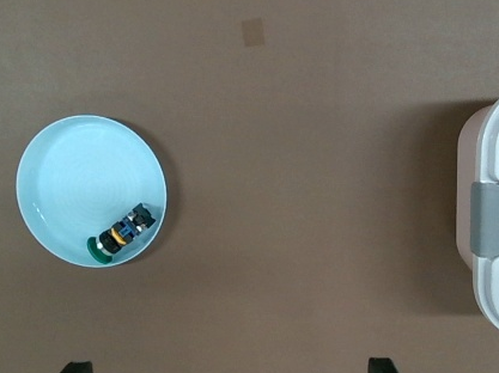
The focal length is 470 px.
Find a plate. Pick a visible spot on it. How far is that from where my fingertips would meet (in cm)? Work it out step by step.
Where the fingertips would meet: at (234, 368), depth ≈ 16.4 cm
Plate: at (85, 170), depth ≈ 56.5 cm
Ahead = object depth − fingertip depth = 56.5 − 16.4 = 40.1 cm
Right of the fingertips ≈ -20.7 cm
Down from the fingertips ≈ -9.0 cm
Total distance = √(ahead² + right² + down²) = √(40.1² + (-20.7)² + (-9.0)²) = 46.0 cm
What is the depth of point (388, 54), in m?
0.517
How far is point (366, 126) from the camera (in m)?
0.532
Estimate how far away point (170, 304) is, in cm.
58.7
